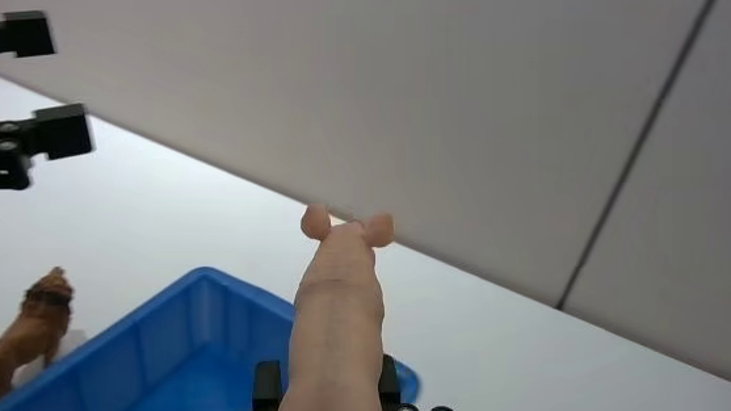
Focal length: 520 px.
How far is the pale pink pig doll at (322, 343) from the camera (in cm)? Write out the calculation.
True span ≈ 2.8 cm
Endpoints: (290, 341), (382, 347)
Apparent span = sqrt((382 - 290)^2 + (347 - 341)^2) = 92 px
Depth = focal length * true span / apparent span = 520 * 2.8 / 92 = 15.8 cm
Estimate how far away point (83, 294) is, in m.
0.451
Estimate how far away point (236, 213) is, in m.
0.572
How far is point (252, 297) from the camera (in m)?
0.356
